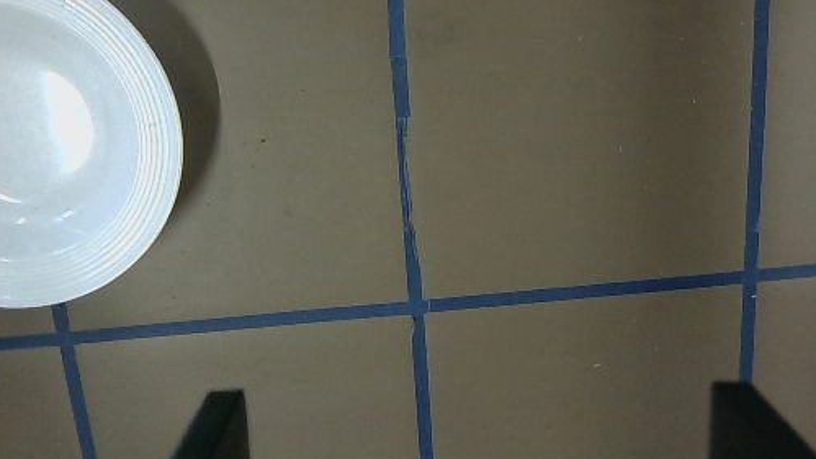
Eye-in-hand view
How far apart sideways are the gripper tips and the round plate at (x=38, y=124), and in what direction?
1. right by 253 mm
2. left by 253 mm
2
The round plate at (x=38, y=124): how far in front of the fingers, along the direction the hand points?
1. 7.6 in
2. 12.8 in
2
